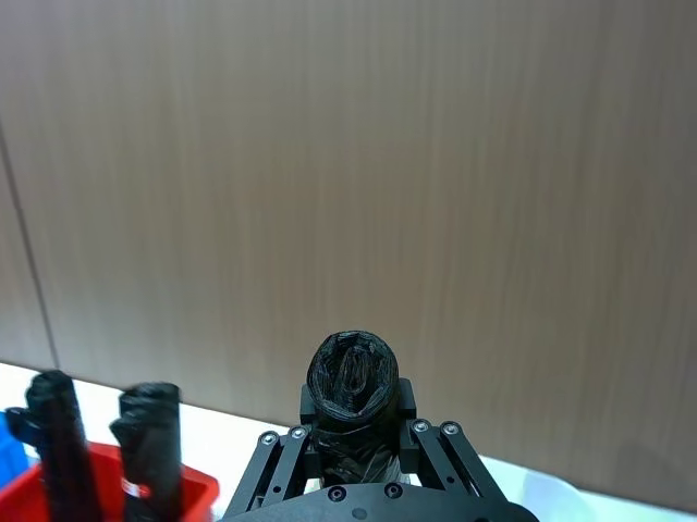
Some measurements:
distance from camera to pixel <332, 472> - 14.2 cm.
depth reading for pixel <451, 45> - 35.9 cm.
far object pixel <271, 120> vs pixel <162, 184> - Pixel <162, 184>.
straight-line distance pixel <332, 472> to pixel <315, 137> - 34.0 cm.
pixel <123, 309>/pixel <220, 233> farther from lens - Pixel <123, 309>.
depth reading for pixel <315, 137> - 42.1 cm.
